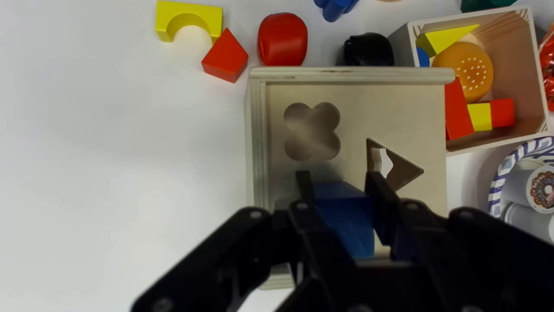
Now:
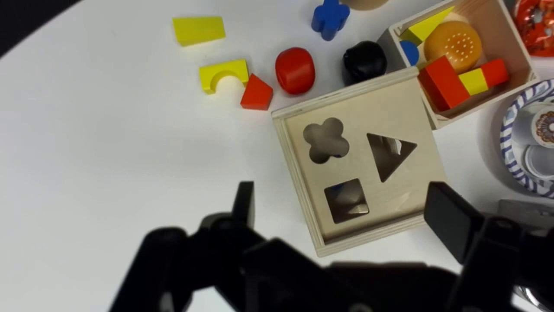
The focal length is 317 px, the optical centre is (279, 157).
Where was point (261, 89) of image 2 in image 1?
[233, 52]
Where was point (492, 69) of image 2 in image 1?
[501, 109]
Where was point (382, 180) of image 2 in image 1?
hidden
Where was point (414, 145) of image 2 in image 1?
[420, 171]
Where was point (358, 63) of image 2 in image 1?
[361, 55]
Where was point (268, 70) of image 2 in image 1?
[247, 33]
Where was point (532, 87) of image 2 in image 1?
[535, 140]
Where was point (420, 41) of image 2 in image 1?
[434, 54]
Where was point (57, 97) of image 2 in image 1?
out of view
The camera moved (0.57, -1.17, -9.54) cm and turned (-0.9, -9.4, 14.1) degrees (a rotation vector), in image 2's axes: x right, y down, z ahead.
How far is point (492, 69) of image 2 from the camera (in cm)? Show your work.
In image 1: (501, 109)
Lens distortion: small
Corrected for the turn = (501, 109) rotated by (0.9, 9.4, -14.1) degrees = (567, 29)
Disparity in x = 567 - 492 = 75 px
Pixels from centre = 567 - 279 = 288 px
Depth = (focal length · move right - pixels from centre · move ahead) / disparity = (317 · 0.57 - 288 · (-9.54)) / 75 = (180.69 - (-2747.52)) / 75 = 2928.21 / 75 = 39.0 cm
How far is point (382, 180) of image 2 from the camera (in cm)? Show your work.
In image 1: hidden, so can't triangulate
Estimated depth ≈ 30.5 cm
